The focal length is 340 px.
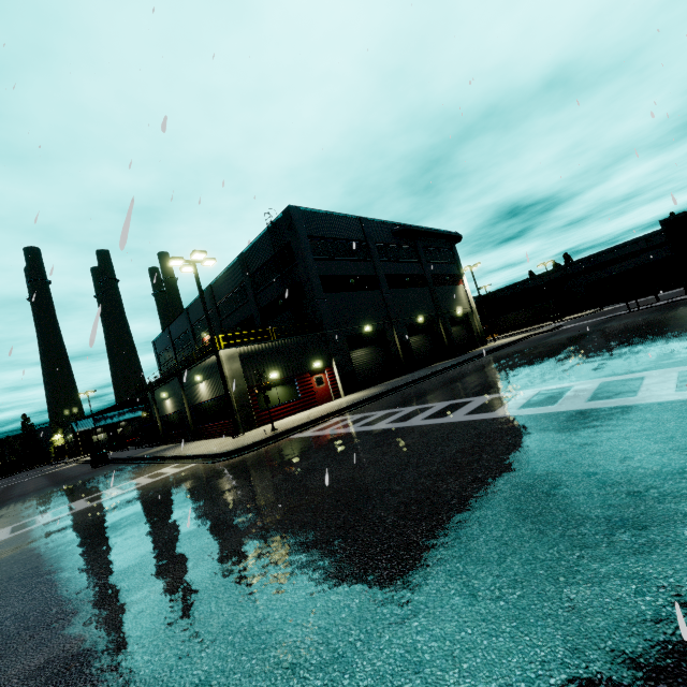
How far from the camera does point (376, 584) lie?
3234 millimetres

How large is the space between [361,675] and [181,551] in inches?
167

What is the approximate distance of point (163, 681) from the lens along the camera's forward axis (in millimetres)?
2797

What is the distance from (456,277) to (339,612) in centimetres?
4219

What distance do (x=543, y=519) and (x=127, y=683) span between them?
4.05 m

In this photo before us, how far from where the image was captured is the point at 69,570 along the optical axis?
19.9 feet

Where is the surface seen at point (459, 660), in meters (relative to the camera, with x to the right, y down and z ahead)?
(0.75, 2.05, 2.22)

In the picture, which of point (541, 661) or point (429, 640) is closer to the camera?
point (541, 661)

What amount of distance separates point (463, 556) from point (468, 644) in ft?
3.26

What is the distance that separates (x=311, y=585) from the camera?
3514mm

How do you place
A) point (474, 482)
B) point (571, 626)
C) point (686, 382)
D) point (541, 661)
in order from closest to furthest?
point (541, 661)
point (571, 626)
point (474, 482)
point (686, 382)

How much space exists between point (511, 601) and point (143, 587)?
15.0ft

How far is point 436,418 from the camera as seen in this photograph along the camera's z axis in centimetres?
983

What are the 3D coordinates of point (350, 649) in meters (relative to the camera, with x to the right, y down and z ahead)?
(0.05, 2.29, 2.56)

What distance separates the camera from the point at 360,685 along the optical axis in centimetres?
226

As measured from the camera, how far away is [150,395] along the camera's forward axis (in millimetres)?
31078

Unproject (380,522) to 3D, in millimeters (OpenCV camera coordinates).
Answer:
(481, 2321, 4461)

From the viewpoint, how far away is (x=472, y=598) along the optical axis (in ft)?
8.92

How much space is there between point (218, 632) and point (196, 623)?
0.40 m

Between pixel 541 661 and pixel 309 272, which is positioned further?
pixel 309 272

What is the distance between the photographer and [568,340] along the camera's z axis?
2102 centimetres

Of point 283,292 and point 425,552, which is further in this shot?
point 283,292

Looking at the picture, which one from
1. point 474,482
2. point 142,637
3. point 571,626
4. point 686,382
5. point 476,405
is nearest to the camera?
point 571,626
